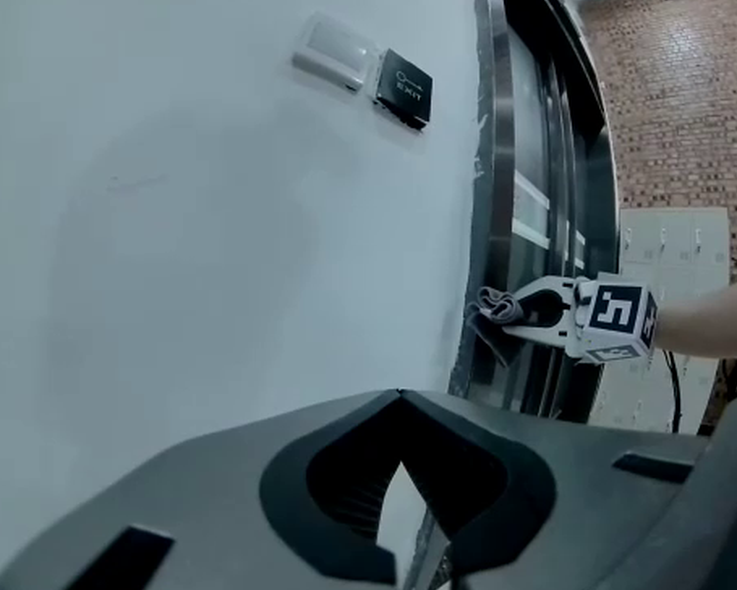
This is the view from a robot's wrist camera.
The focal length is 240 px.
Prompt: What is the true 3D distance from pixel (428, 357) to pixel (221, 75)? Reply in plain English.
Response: Just about 403 mm.

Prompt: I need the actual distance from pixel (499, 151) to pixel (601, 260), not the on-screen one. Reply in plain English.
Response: Looks like 1794 mm.

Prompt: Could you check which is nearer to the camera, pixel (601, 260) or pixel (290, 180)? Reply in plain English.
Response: Pixel (290, 180) is closest.

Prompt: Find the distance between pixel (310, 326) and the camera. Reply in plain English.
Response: 246 mm or so.

